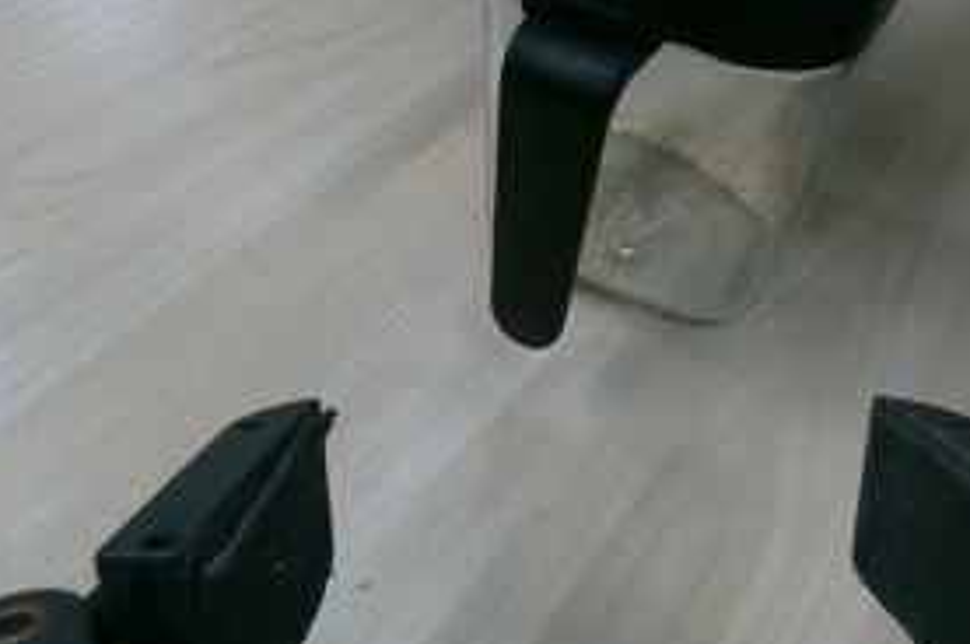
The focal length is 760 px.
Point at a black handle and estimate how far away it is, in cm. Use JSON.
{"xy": [600, 12], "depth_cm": 11.3}
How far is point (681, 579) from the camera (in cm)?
14.2
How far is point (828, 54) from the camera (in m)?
0.120
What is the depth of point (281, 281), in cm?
18.3
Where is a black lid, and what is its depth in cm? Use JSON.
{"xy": [779, 19], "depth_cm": 11.5}
